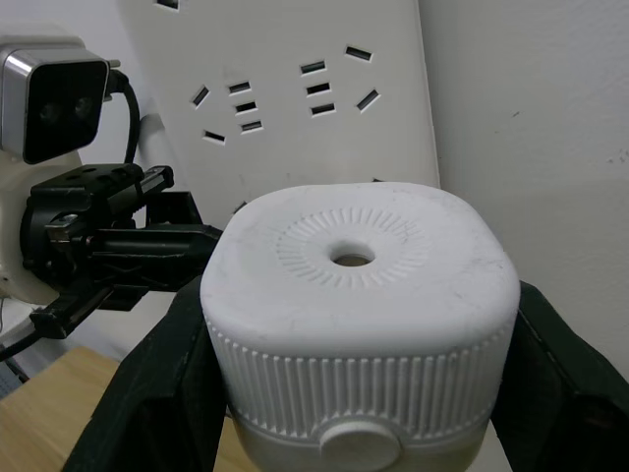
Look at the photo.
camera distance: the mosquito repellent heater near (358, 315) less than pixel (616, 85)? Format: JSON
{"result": true}
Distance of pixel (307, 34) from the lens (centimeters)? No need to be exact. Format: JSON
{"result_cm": 12}
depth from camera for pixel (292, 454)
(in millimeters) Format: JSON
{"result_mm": 67}
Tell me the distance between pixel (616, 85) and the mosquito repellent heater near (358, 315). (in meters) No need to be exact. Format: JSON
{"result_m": 0.11}
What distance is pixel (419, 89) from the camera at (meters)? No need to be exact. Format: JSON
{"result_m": 0.11}
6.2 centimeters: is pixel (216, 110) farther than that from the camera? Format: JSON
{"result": true}
